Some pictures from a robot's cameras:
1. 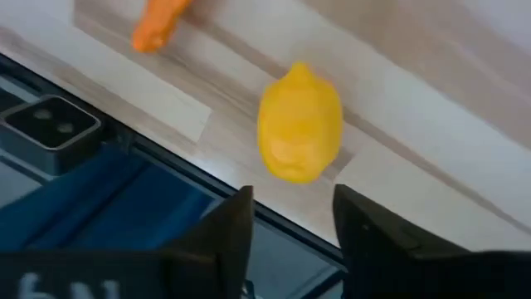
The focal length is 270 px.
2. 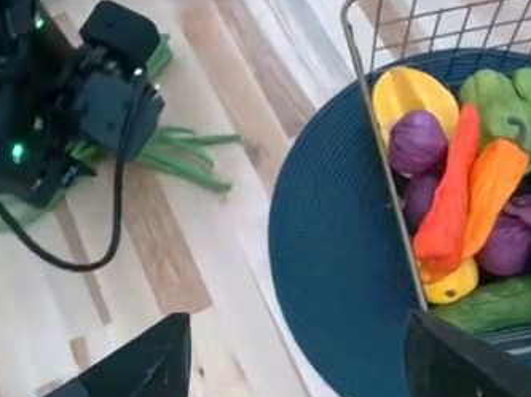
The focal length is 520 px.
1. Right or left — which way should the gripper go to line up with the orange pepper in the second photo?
Right.
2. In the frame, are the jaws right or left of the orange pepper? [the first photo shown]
Right.
